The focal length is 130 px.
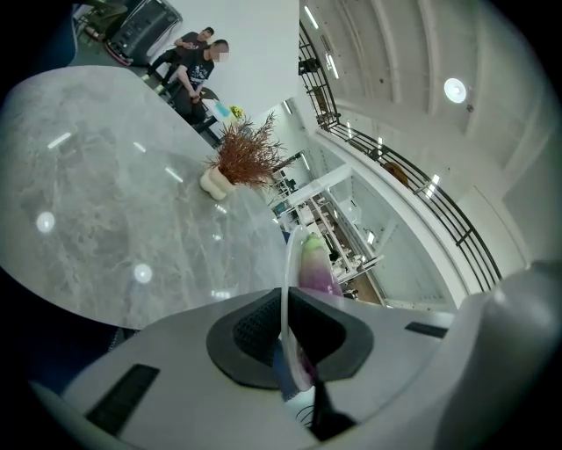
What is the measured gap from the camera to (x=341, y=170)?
2.992m

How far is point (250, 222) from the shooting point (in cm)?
56.2

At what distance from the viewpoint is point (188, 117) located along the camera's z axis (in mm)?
1201

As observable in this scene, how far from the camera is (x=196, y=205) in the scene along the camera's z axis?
1.031ft

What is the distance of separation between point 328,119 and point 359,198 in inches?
125.27

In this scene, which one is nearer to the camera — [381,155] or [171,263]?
[171,263]

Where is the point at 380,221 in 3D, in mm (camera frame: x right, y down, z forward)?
(2723, -88, 3217)

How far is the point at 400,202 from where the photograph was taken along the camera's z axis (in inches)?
79.99

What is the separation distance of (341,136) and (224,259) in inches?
211.57

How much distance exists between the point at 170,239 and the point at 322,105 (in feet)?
18.865

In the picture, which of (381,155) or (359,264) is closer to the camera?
(359,264)

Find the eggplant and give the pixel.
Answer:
[315, 269]

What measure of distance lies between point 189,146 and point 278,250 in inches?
24.31

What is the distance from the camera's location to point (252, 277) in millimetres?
386

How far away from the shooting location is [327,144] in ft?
12.135

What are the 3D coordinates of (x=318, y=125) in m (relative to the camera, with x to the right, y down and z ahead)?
(1.271, -3.569, 4.049)

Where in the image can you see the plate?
(285, 289)

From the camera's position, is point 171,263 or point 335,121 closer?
point 171,263

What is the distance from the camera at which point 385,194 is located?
7.398 feet
